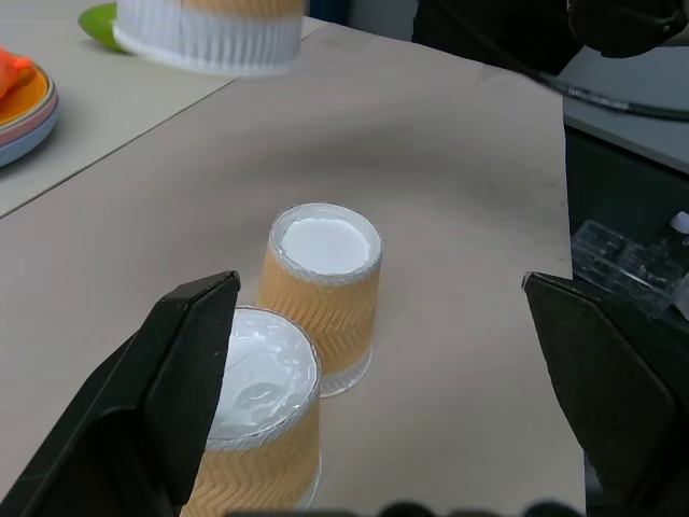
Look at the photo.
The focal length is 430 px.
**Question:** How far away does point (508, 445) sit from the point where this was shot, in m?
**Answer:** About 0.215 m.

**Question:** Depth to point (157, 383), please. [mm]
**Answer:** I'd say 61 mm.

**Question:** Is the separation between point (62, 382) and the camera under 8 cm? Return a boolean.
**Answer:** false

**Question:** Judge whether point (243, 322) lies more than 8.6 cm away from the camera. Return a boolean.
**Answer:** true

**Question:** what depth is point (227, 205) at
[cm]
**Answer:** Approximately 32.5 cm.

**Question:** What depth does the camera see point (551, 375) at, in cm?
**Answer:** Roughly 9.2 cm from the viewpoint.

